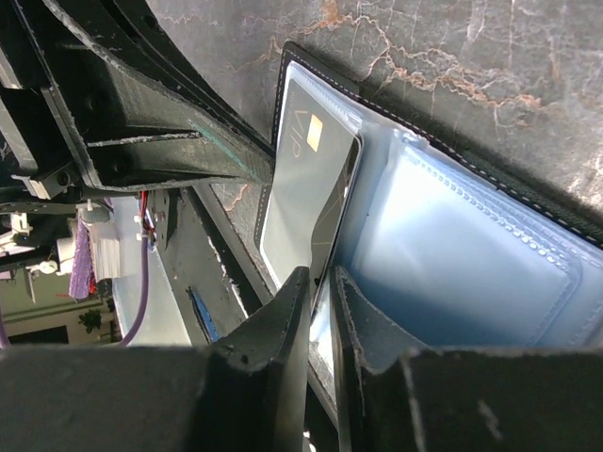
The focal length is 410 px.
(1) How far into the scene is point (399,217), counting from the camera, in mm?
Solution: Approximately 118 mm.
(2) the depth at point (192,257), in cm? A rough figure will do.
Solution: I'd say 32 cm.
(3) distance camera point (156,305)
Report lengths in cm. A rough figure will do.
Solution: I'd estimate 47 cm.
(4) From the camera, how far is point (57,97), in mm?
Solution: Approximately 165 mm.
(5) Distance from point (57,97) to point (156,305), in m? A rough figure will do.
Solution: I get 0.34 m.
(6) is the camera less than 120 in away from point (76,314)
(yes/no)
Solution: no
